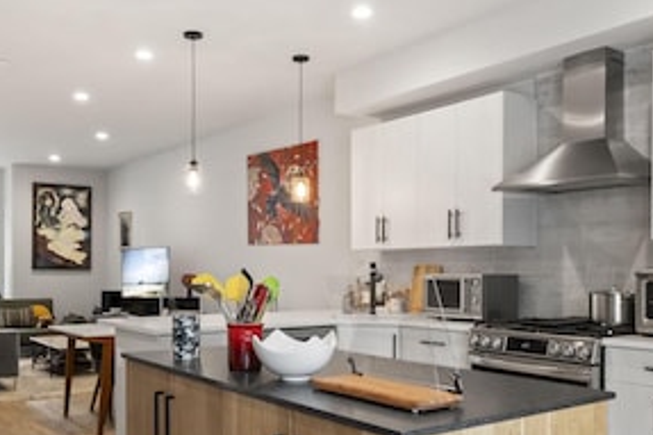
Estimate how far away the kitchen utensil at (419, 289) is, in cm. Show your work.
Edge pixels: (431, 263), (408, 312)
True size ≈ 39.0 cm
Size in pixels = √((431 - 408)² + (312 - 263)²) = 54 px
Focal length ≈ 710 px
Depth = focal length × true size / size in pixels = 710 × 39.0 / 54 = 512.8 cm
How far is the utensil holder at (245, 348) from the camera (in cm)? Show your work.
Edge pixels: (244, 322), (244, 373)
True size ≈ 17.0 cm
Size in pixels = 373 - 322 = 51 px
Depth = focal length × true size / size in pixels = 710 × 17.0 / 51 = 236.7 cm
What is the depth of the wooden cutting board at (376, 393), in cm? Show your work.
Edge pixels: (313, 379), (457, 405)
True size ≈ 37.7 cm
Size in pixels = √((457 - 313)² + (405 - 379)²) = 146 px
Depth = focal length × true size / size in pixels = 710 × 37.7 / 146 = 183.3 cm
